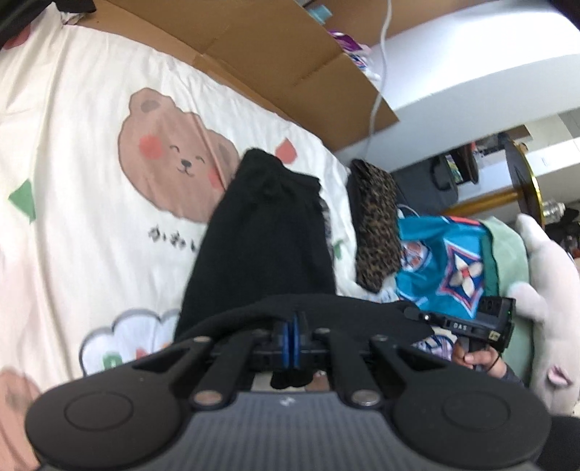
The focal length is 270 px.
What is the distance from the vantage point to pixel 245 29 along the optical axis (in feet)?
1.26

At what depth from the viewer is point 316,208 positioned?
1.523 feet

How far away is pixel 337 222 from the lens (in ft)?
1.99

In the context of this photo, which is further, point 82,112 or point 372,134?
point 372,134

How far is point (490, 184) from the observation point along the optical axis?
172.7cm

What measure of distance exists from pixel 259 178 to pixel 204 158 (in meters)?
0.09

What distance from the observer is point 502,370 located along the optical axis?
32.9 centimetres

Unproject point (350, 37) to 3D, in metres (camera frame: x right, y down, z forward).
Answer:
(0.137, -0.478, 0.431)

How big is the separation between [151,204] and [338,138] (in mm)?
542

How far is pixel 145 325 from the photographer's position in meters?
0.25

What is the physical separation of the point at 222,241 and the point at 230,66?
1.369 feet

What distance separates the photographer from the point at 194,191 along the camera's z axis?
34.3 cm

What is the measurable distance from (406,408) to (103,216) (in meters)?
0.31

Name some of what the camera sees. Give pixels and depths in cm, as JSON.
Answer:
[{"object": "black garment", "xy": [261, 232], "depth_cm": 37.4}, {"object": "bed", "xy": [73, 145], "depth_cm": 21.1}]

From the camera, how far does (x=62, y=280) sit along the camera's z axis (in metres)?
0.19

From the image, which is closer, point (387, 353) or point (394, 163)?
point (387, 353)

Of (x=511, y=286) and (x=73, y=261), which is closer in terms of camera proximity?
(x=73, y=261)

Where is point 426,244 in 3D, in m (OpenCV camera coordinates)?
(0.440, -0.029, 0.769)
